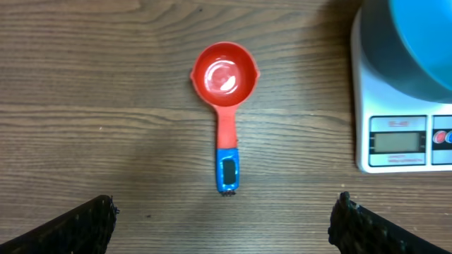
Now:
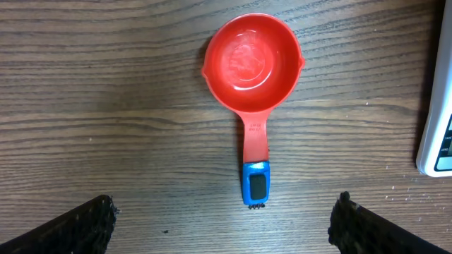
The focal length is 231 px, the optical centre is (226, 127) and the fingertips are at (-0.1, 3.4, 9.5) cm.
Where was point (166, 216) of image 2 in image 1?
[150, 201]
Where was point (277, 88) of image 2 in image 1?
[242, 91]
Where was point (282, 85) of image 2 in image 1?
[245, 88]
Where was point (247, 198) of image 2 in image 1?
[220, 183]
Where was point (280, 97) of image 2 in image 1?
[244, 96]
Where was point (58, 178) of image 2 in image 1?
[67, 159]
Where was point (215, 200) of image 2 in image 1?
[193, 188]
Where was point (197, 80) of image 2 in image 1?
[188, 90]
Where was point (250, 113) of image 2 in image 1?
[223, 107]
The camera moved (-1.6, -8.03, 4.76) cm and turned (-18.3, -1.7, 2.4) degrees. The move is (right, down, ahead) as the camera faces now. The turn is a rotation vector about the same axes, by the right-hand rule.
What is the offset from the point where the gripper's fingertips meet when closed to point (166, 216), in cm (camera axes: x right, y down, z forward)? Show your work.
In image 1: (150, 201)
Lens distortion: small
Corrected for the turn = (150, 201) rotated by (18.3, 1.7, -2.4) degrees = (163, 127)
Parallax in y = 127 − 216 = -89 px
Pixels from centre = 127 − 127 = 0 px
Depth = (focal length × move down − pixels from centre × move ahead) ÷ parallax = (231 × (-8.03) − 0 × 4.76) ÷ (-89) = (-1854.93 − 0) ÷ (-89) = -1854.93 ÷ (-89) = 20.8 cm
Right of the camera = (x − centre x) × depth ÷ focal length = (166 − 226) × 20.8 ÷ 231 = -5.4 cm
Down from the camera = (y − centre y) × depth ÷ focal length = (216 − 127) × 20.8 ÷ 231 = 8.0 cm
From the fingertips = (right, down, depth) − fingertips = (-5.4, 8.0, 20.8) − (-0.1, 3.4, 9.5) = (-5.3, 4.6, 11.3) cm
Between the fingers? no
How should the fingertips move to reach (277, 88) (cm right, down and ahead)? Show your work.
In image 1: (242, 91)
Lens distortion: small
Corrected for the turn = (242, 91) rotated by (18.3, 1.7, -2.4) degrees = (248, 7)
Parallax in y = 7 − 88 = -81 px
Pixels from centre = 7 − 127 = -120 px
Depth = (focal length × move down − pixels from centre × move ahead) ÷ parallax = (231 × (-8.03) − (-120) × 4.76) ÷ (-81) = (-1854.93 − (-571.2)) ÷ (-81) = -1283.73 ÷ (-81) = 15.8 cm
Right of the camera = (x − centre x) × depth ÷ focal length = (277 − 226) × 15.8 ÷ 231 = 3.5 cm
Down from the camera = (y − centre y) × depth ÷ focal length = (88 − 127) × 15.8 ÷ 231 = -2.7 cm
From the fingertips = (right, down, depth) − fingertips = (3.5, -2.7, 15.8) − (-0.1, 3.4, 9.5) = (3.6, -6.1, 6.3) cm
Between the fingers? no
